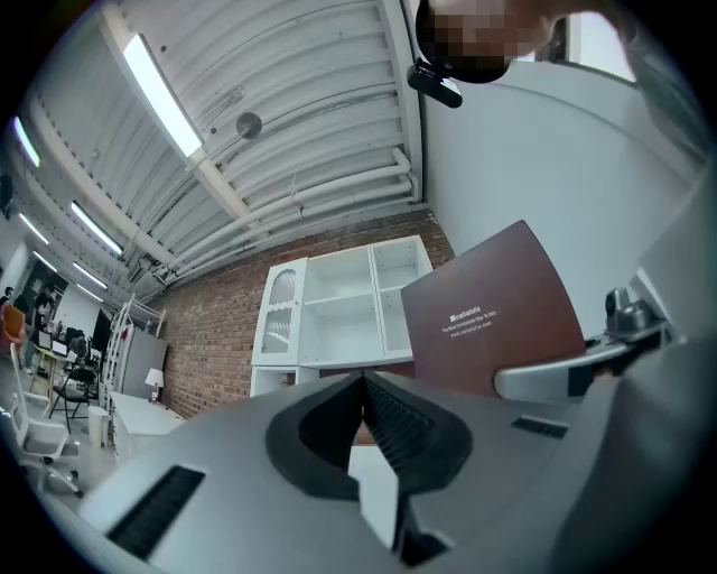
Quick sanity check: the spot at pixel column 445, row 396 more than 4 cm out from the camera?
yes
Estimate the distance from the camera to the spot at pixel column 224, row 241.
Roughly 171 cm.
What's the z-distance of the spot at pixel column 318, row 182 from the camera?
It's 147 cm away.
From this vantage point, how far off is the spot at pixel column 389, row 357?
67 cm from the camera.
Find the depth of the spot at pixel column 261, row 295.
Looks like 146 cm.
